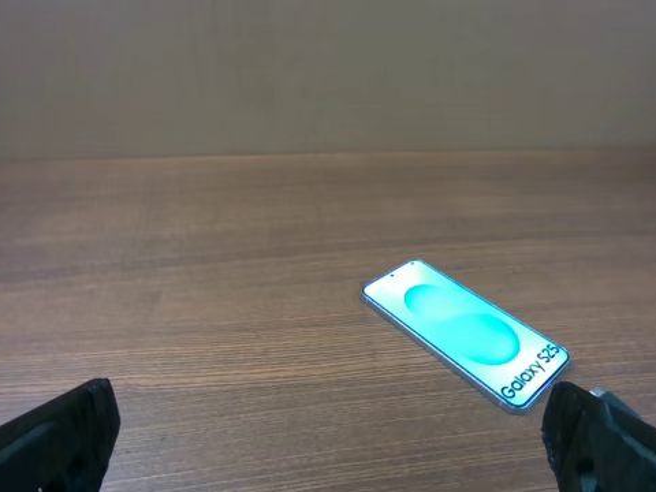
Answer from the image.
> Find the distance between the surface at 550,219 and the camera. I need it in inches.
About 18.4 inches.
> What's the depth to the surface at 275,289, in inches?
Looks like 14.5 inches.
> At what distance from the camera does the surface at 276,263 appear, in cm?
It's about 40.1 centimeters away.
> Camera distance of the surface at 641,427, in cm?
Estimated at 6.9 centimeters.
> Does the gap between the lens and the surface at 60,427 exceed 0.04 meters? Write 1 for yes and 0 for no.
1
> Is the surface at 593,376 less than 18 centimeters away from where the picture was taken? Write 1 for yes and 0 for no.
0
